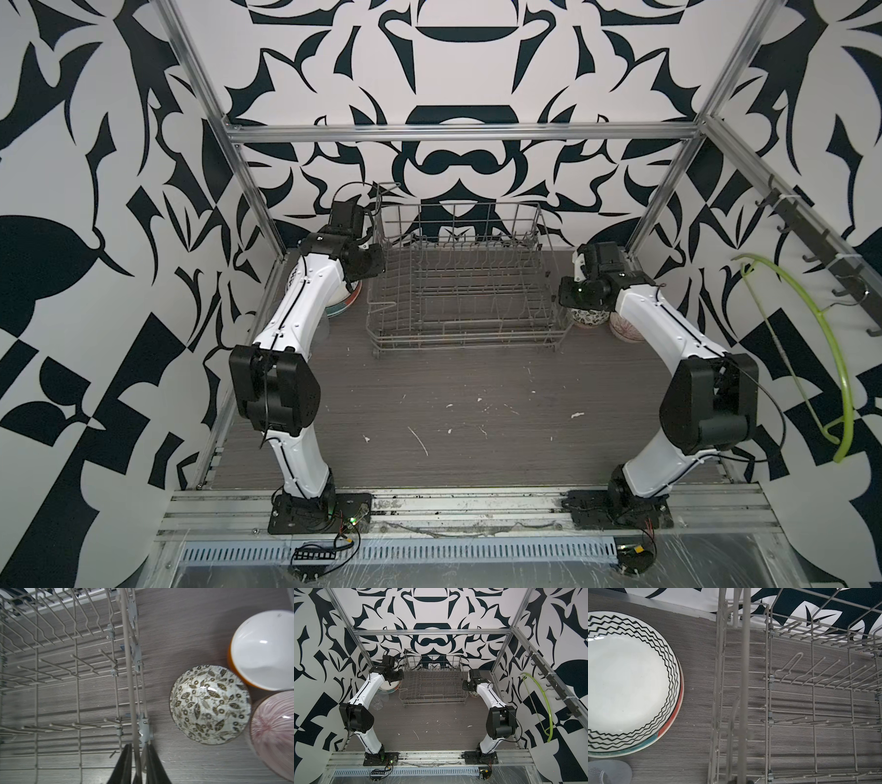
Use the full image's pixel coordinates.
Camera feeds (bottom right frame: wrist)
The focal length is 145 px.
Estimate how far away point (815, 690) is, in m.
0.375
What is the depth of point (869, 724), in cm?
39.5
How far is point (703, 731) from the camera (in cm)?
30.1
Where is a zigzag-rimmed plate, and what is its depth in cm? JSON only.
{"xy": [600, 682], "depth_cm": 24.8}
